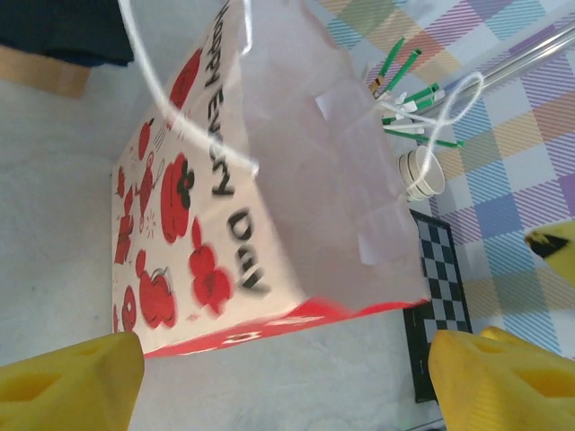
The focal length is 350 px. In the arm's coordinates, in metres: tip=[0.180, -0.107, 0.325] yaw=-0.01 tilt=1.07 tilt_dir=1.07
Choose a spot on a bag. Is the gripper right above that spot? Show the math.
Bag: pixel (230, 258)
Where the gripper would land: (55, 371)
Gap right in the picture ≈ 0.022 m
Gap up in the picture ≈ 0.046 m
Picture right, in the arm's axes = (cos(yaw), sin(yaw)) = (cos(-0.01), sin(-0.01)) = (1.000, -0.010)
Picture up, in the arm's axes = (-sin(yaw), cos(yaw)) = (0.010, 1.000)
Move = gap right · picture right + gap up · picture up = 0.022 · (1.000, -0.010) + 0.046 · (0.010, 1.000) = (0.022, 0.046) m
Goal = tip + move = (0.180, -0.107) + (0.022, 0.046) = (0.202, -0.061) m
Length of the move = √(0.022² + 0.046²) = 0.051 m
Lined up (within 0.02 m)? 0.051 ≥ 0.02, so no
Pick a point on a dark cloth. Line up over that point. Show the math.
Dark cloth: pixel (81, 31)
Where the gripper would land: (55, 371)
Gap right in the picture ≈ -0.061 m, after correcting for the viewing angle (in raw pixels, the point is right of the landing spot)
Gap up in the picture ≈ 0.311 m
Picture right, in the arm's axes = (cos(yaw), sin(yaw)) = (cos(-0.01), sin(-0.01)) = (1.000, -0.010)
Picture up, in the arm's axes = (-sin(yaw), cos(yaw)) = (0.010, 1.000)
Move = gap right · picture right + gap up · picture up = -0.061 · (1.000, -0.010) + 0.311 · (0.010, 1.000) = (-0.058, 0.312) m
Goal = tip + move = (0.180, -0.107) + (-0.058, 0.312) = (0.122, 0.205) m
Length of the move = √((-0.058)² + 0.312²) = 0.317 m
Already lined up (within 0.02 m)? 0.317 ≥ 0.02, so no
